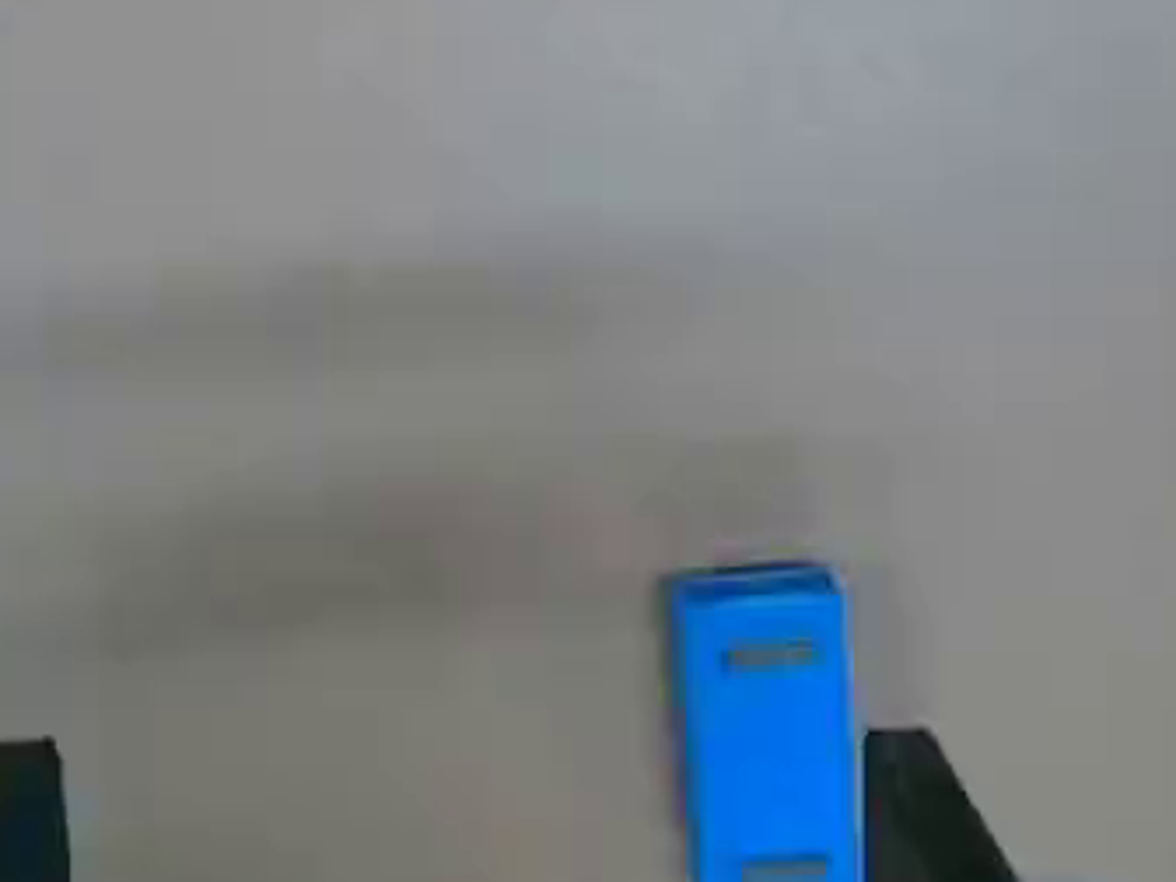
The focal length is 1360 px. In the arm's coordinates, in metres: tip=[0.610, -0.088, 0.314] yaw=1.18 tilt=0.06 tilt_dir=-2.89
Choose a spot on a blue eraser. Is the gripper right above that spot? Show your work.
Blue eraser: at (761, 635)
Going straight down, the gripper lands at: (562, 366)
Error right in the picture: about 0.063 m
Error up in the picture: about -0.082 m
Picture right, in the arm's axes = (cos(yaw), sin(yaw)) = (cos(1.18), sin(1.18)) = (0.381, 0.925)
Picture up, in the arm's axes = (-sin(yaw), cos(yaw)) = (-0.925, 0.381)
Move = error right * picture right + error up * picture up = 0.063 * (0.381, 0.925) + (-0.082) * (-0.925, 0.381) = (0.100, 0.027) m
Goal = tip + move = (0.610, -0.088) + (0.100, 0.027) = (0.710, -0.061) m
Distance to move = sqrt(0.100^2 + 0.027^2) = 0.104 m
Lined up (within 0.02 m)? 0.104 >= 0.02, so no
